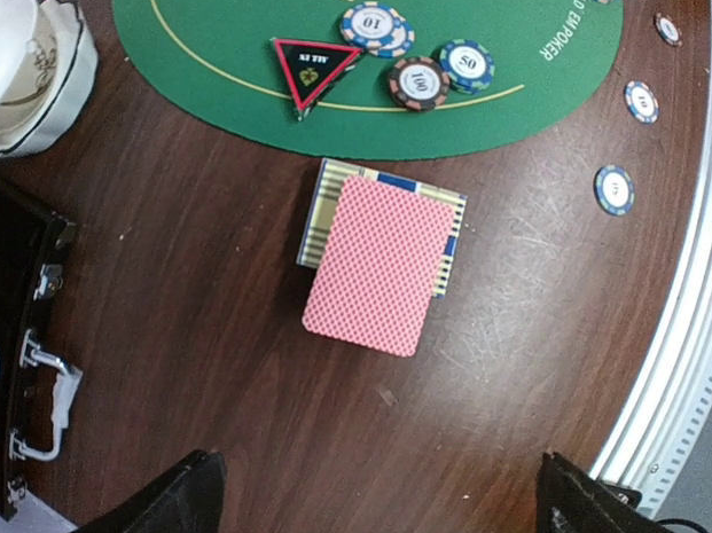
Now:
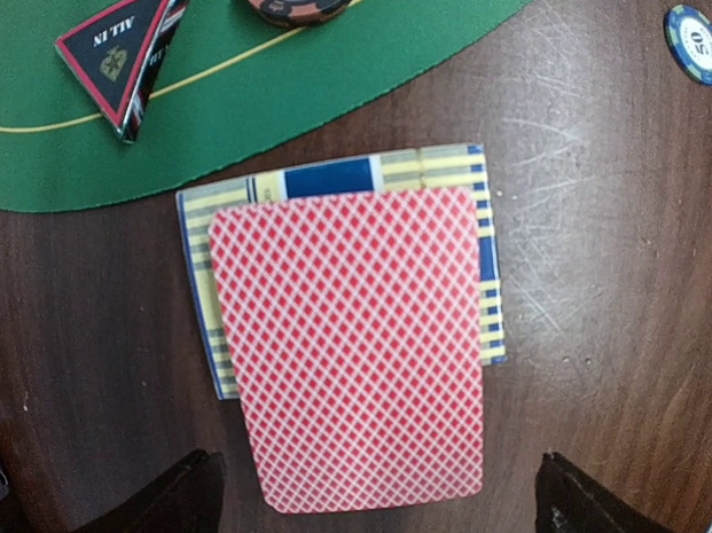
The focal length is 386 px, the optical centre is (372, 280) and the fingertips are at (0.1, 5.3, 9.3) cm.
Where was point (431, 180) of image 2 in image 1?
[439, 201]
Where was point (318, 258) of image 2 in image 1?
[381, 213]
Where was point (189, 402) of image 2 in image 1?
[262, 269]
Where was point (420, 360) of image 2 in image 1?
[406, 278]
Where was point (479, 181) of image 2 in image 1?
[459, 211]
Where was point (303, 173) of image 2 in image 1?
[386, 177]
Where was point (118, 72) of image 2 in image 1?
[310, 83]
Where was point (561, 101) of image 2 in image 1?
[515, 194]
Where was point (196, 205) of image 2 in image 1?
[330, 168]
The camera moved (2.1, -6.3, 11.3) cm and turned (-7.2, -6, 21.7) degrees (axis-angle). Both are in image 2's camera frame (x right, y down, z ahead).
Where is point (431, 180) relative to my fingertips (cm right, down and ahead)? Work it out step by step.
Same point in image 1: (439, 201)
Lens distortion: small
Corrected for the turn = (439, 201) rotated by (7.2, 6, -21.7) degrees = (438, 119)
Disparity in y = 119 - 180 = -61 px
Pixels from centre = 119 - 280 = -161 px
Depth = (focal length * move down - pixels from centre * move ahead) / disparity = (386 * (-6.3) - (-161) * 11.3) / (-61) = (-2431.8 - (-1819.3)) / (-61) = -612.5 / (-61) = 10.0 cm
Right of the camera = (x - centre x) * depth / focal length = (431 - 372) * 10.0 / 386 = 1.5 cm
Down from the camera = (y - centre y) * depth / focal length = (180 - 280) * 10.0 / 386 = -2.6 cm
Offset = (right, down, depth) - fingertips = (1.5, -2.6, 10.0) - (0.1, 5.3, 9.3) = (1.4, -7.9, 0.7) cm
Between the fingers? no
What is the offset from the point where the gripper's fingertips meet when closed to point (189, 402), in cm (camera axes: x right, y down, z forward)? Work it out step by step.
Same point in image 1: (262, 269)
Lens distortion: too large to triangulate
Depth by eye: about 13.3 cm
Right of the camera: about -7.1 cm
Down from the camera: about 4.7 cm
Offset = (right, down, depth) - fingertips = (-7.1, 4.7, 13.3) - (0.1, 5.3, 9.3) = (-7.2, -0.6, 4.0) cm
Between the fingers? no
